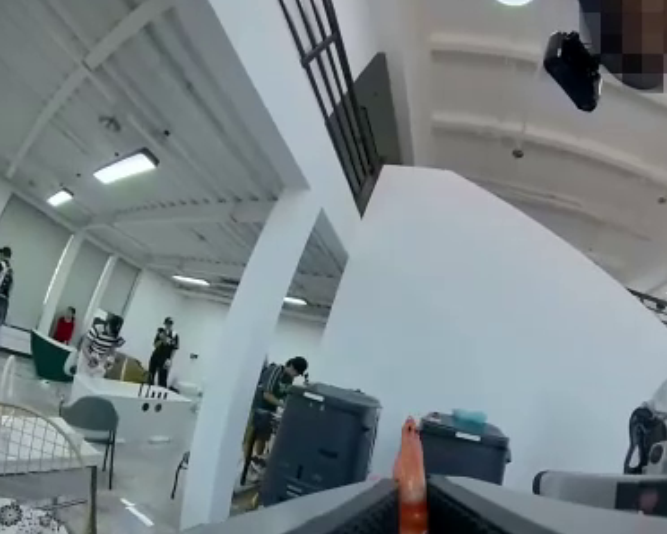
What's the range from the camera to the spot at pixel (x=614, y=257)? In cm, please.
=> 429.4 centimetres.
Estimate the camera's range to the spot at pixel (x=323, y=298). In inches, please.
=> 181.8 inches.
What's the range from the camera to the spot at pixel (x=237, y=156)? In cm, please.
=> 226.1 centimetres.
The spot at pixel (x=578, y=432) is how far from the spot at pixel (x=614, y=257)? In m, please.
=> 5.741 metres.
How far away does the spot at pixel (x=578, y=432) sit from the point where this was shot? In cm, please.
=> 125.9 centimetres.
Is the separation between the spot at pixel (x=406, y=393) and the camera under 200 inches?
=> Yes.
